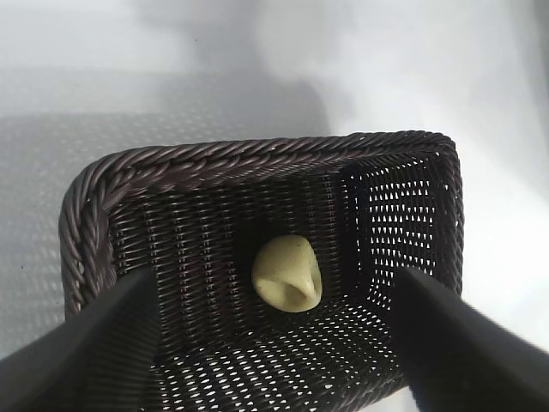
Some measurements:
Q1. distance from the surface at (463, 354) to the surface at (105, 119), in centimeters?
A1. about 27.5 centimeters

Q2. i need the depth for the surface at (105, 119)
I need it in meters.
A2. about 0.301 meters

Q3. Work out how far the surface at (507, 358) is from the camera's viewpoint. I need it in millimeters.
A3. about 80 millimeters

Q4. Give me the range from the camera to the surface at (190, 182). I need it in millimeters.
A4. about 326 millimeters

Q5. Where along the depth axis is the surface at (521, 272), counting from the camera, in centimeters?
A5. about 58.4 centimeters

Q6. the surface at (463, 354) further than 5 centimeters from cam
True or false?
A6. true

